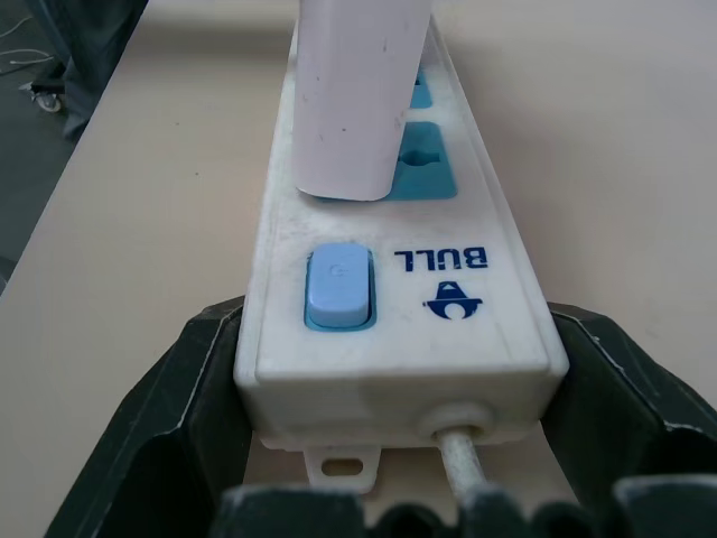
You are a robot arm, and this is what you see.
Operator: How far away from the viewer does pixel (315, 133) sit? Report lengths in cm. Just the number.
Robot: 8.5
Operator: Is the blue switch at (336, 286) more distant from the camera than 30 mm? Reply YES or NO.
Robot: YES
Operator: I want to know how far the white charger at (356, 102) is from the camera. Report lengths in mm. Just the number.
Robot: 80
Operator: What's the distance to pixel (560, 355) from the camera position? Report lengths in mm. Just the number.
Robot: 71
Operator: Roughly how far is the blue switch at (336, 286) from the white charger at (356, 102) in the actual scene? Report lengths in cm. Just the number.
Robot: 3.4
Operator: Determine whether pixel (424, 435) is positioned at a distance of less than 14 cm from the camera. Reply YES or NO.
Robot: YES
